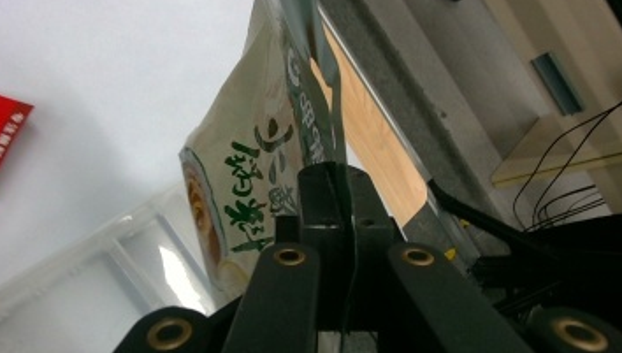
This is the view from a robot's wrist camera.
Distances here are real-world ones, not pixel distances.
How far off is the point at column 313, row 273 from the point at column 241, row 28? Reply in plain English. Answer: It comes to 38.1 cm.
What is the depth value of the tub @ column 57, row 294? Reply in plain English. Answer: Roughly 26.7 cm from the viewpoint.
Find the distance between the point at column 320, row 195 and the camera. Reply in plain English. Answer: Close to 9.1 cm.
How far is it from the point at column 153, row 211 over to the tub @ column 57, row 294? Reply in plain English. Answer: Around 8.9 cm, point to point.
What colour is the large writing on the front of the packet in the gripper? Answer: Dark green
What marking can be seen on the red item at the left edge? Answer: Small white writing
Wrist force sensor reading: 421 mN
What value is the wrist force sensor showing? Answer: The wrist force sensor is showing 421 mN.
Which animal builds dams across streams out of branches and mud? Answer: The beaver
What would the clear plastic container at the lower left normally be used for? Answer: It is normally used for holding or storing things.
